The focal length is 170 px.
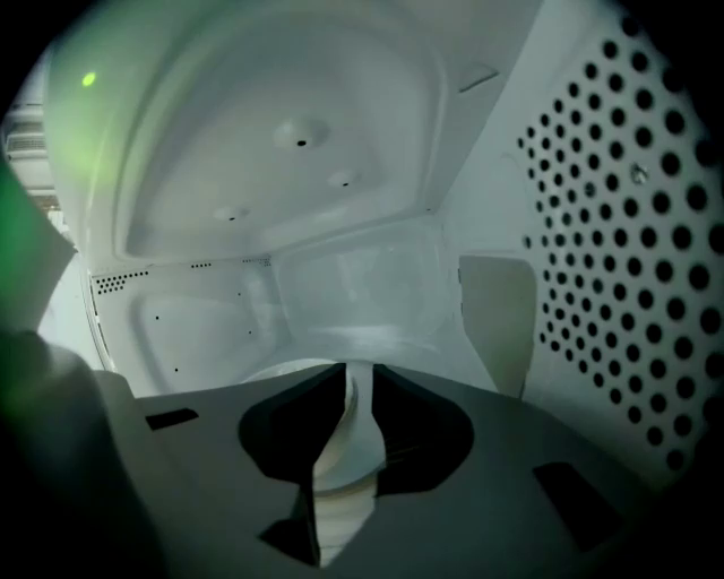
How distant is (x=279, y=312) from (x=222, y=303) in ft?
0.349

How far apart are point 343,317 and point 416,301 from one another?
12.1cm

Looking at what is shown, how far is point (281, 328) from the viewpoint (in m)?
0.295

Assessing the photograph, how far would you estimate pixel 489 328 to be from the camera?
0.093 meters

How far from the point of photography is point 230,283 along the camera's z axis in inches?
8.73

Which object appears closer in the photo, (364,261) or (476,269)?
(476,269)

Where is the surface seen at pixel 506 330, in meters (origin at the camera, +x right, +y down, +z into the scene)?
(0.076, 0.023, 0.072)

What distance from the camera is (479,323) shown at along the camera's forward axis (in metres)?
0.111

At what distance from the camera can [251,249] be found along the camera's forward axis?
0.223 meters

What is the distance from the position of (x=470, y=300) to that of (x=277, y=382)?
14.7cm

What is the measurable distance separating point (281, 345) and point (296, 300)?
88mm

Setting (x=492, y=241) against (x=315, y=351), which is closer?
(x=492, y=241)

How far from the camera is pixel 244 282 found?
0.248 metres

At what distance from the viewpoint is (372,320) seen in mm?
266

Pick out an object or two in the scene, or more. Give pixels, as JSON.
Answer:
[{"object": "white bowl", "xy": [339, 486]}]

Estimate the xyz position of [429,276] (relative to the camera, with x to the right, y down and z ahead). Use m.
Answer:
(0.092, -0.013, 0.220)

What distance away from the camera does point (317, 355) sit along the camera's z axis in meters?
0.249

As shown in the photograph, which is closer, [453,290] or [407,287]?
[453,290]
